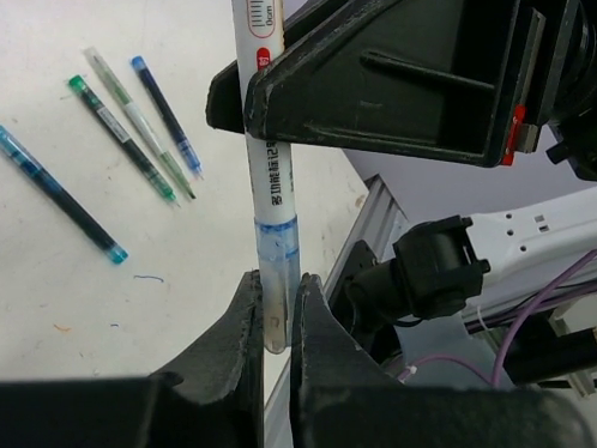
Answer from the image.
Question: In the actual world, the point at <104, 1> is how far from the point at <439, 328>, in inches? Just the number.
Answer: 23.6

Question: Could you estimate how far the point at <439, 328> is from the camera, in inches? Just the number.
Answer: 27.6

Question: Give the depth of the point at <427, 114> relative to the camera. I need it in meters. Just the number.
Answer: 0.140

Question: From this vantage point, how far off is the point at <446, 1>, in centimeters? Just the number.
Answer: 13.2

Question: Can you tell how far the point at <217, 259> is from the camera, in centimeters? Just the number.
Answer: 39.7

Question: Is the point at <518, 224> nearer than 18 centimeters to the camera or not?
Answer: no

